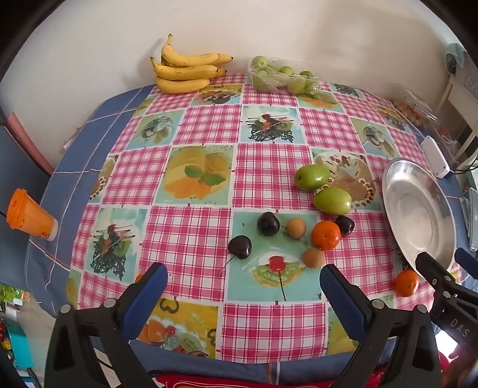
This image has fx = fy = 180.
the dark cherry at (268, 223) range from camera	214 millimeters.
estimated width of the dark cherry at (268, 223)	25 millimeters.
the orange at (326, 235) distance from lens	198 millimeters.
